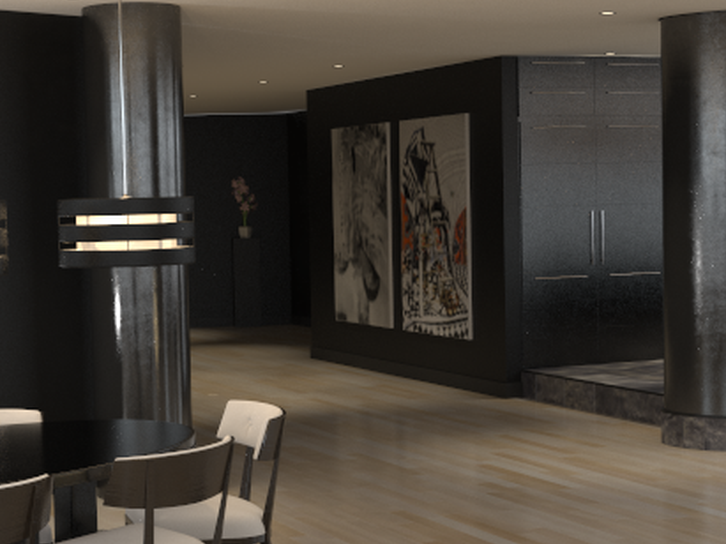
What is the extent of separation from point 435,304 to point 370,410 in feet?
5.88

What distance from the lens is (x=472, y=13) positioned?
9.52m

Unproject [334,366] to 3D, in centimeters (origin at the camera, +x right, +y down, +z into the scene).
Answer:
(-28, 92, 1519)

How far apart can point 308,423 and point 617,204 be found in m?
3.37

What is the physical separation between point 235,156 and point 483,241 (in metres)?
7.74

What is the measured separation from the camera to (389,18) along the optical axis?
9633 mm

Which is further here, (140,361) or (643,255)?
(643,255)

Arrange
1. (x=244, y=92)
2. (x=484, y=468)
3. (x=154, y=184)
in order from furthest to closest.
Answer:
(x=244, y=92)
(x=484, y=468)
(x=154, y=184)

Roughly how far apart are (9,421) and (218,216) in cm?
1371

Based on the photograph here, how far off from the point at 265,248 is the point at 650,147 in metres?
7.92

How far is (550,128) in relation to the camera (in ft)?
41.7

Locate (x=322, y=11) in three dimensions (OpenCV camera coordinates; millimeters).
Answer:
(-242, -1519, 9137)

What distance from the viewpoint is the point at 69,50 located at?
8.84m

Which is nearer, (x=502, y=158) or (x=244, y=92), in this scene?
(x=502, y=158)

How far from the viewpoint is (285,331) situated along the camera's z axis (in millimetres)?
19243

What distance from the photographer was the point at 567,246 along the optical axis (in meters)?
12.8

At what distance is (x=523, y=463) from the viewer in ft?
31.6

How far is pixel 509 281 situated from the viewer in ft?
41.4

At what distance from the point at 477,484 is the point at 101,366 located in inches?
88.2

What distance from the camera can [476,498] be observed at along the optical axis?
8.54 m

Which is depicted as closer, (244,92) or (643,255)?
(643,255)

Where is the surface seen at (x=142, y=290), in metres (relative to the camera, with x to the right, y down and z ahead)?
(-1.21, 0.10, 8.45)

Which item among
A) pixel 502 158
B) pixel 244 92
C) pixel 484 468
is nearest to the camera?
pixel 484 468
